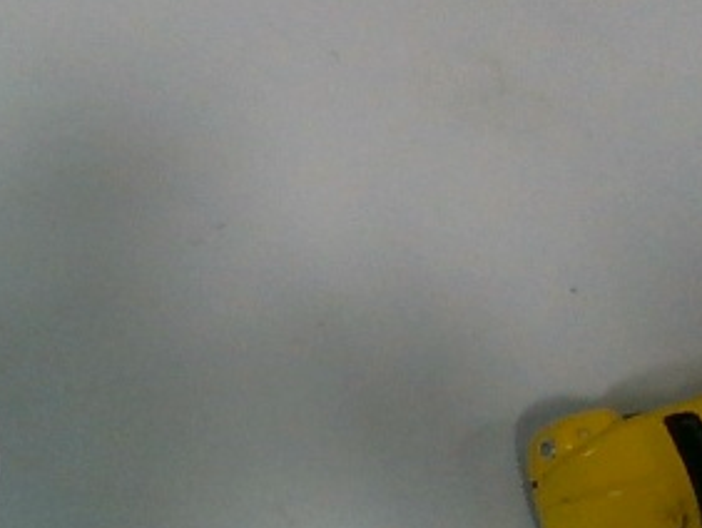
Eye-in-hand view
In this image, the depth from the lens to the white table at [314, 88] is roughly 13.9 in.
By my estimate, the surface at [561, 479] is 11.0 in from the camera.
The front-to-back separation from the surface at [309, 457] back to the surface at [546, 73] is 2.9 in.
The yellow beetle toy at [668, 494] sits 10.5 in from the camera.
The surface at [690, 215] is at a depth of 13.6 in.
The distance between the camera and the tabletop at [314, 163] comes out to 13.4 in.
